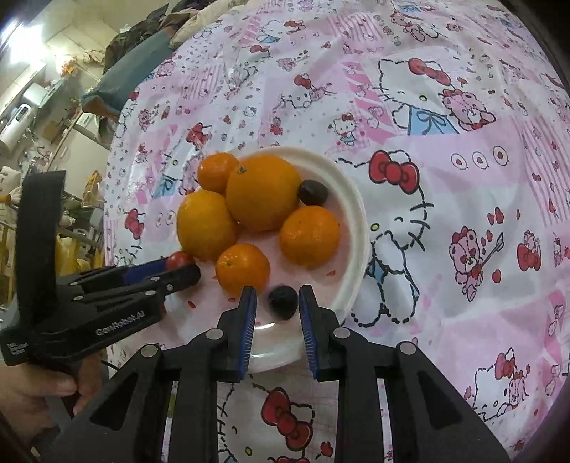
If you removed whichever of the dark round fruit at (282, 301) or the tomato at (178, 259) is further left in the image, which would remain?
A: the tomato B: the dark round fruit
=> B
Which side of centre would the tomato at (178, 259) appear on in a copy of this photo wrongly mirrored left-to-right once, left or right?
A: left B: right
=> B
